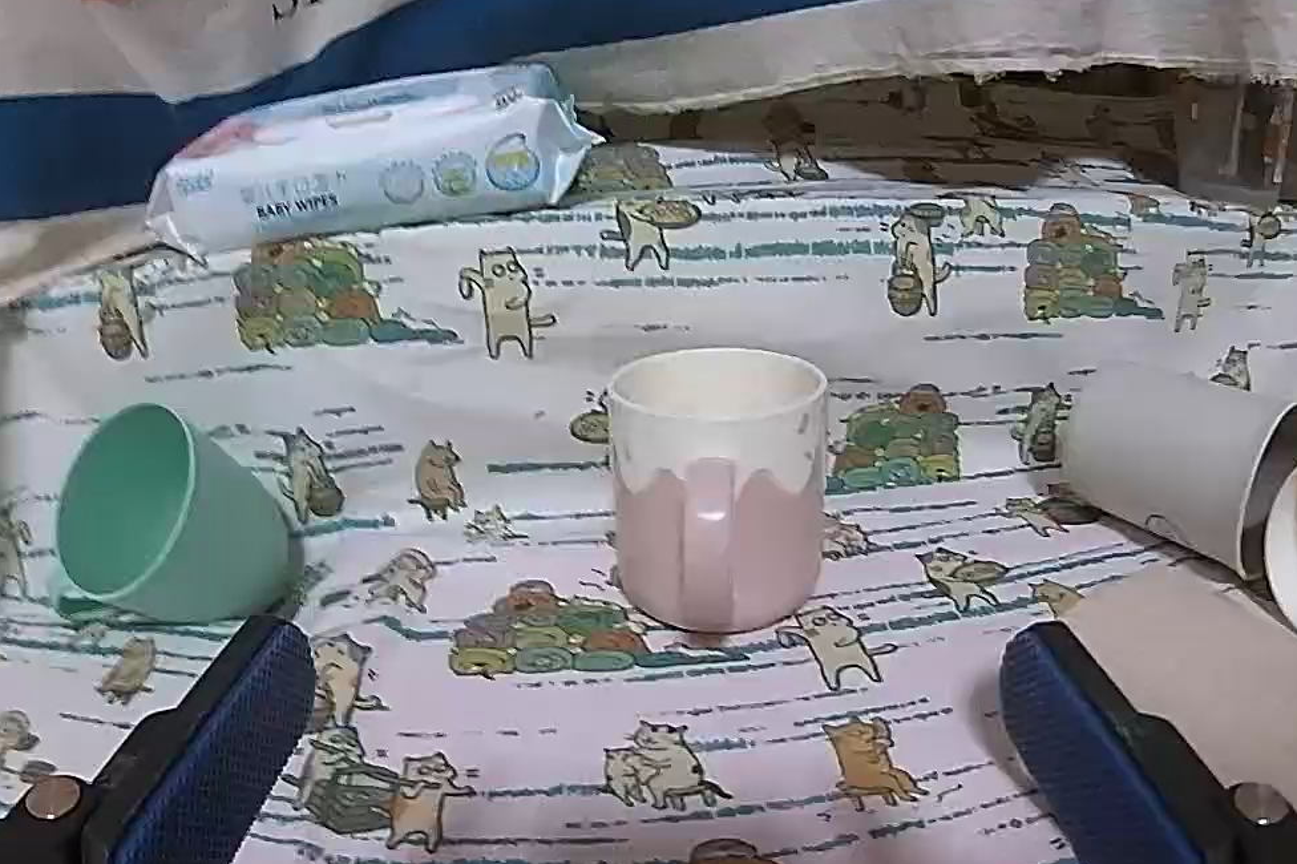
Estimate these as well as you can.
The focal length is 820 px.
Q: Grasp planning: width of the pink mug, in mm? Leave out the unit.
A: 75
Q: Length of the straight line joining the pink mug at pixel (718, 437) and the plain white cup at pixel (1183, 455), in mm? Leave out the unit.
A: 206
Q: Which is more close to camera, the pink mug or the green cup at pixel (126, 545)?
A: pink mug
